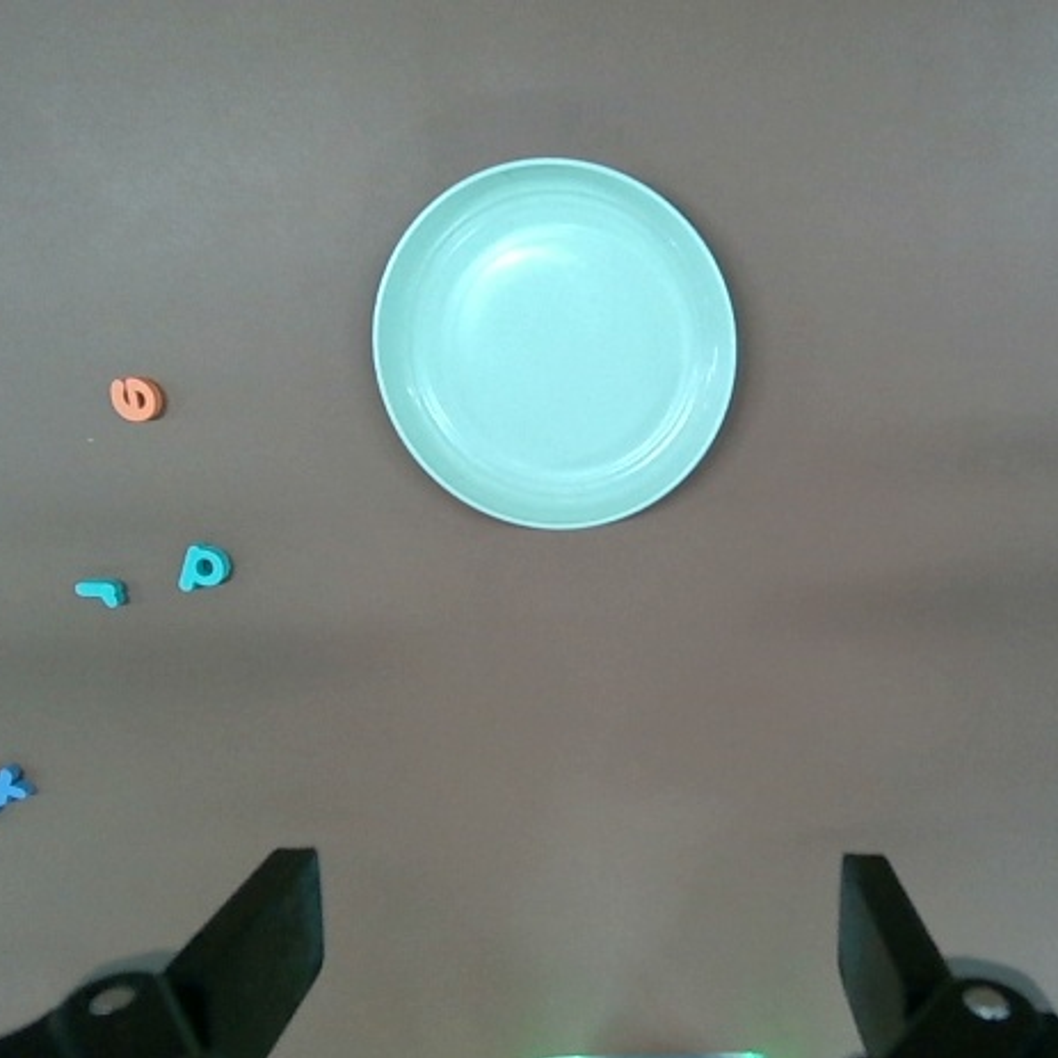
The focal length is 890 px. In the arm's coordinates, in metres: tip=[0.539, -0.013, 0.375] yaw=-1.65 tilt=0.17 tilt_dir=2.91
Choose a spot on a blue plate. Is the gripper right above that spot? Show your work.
Blue plate: pixel (554, 318)
Spot straight below the gripper: (638, 479)
Error right in the image ~ -0.045 m
Error up in the image ~ 0.091 m
Image right, in the arm's axes = (cos(yaw), sin(yaw)) = (cos(-1.65), sin(-1.65)) = (-0.079, -0.997)
Image up, in the arm's axes = (-sin(yaw), cos(yaw)) = (0.997, -0.079)
Move = error right * image right + error up * image up = -0.045 * (-0.079, -0.997) + 0.091 * (0.997, -0.079) = (0.094, 0.038) m
New position = tip + move = (0.539, -0.013) + (0.094, 0.038) = (0.633, 0.025) m
Length of the move = sqrt(0.094**2 + 0.038**2) = 0.101 m
Lined up (within 0.02 m)? 0.101 >= 0.02, so no
